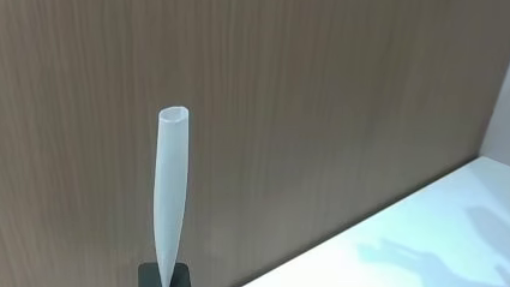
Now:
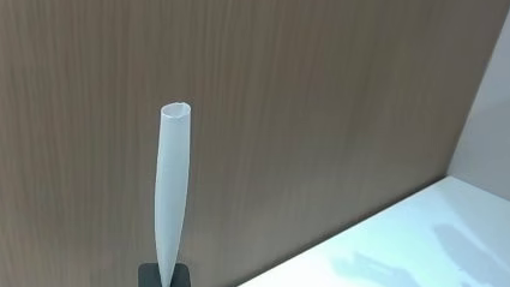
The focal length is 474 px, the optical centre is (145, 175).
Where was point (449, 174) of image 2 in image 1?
[481, 155]
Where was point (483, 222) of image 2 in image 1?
out of view
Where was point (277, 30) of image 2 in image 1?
[286, 15]
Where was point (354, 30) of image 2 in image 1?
[368, 10]
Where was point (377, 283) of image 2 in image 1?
[404, 269]
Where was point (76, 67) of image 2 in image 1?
[80, 64]
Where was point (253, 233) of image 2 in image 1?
[273, 222]
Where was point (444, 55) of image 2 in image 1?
[468, 30]
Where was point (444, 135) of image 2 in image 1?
[473, 113]
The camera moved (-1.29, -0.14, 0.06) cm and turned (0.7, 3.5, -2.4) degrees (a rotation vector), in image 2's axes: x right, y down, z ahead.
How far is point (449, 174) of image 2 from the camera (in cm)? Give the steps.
Same point in image 1: (481, 155)
Lens distortion: small
With the camera's turn undone = (481, 155) rotated by (-0.7, -3.5, 2.4) degrees = (440, 174)
Disparity in x = 440 - 449 = -9 px, too small to triangulate
Depth ≈ 72.6 cm
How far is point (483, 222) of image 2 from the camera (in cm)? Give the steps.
Same point in image 1: out of view, so can't triangulate
Depth ≈ 62.3 cm
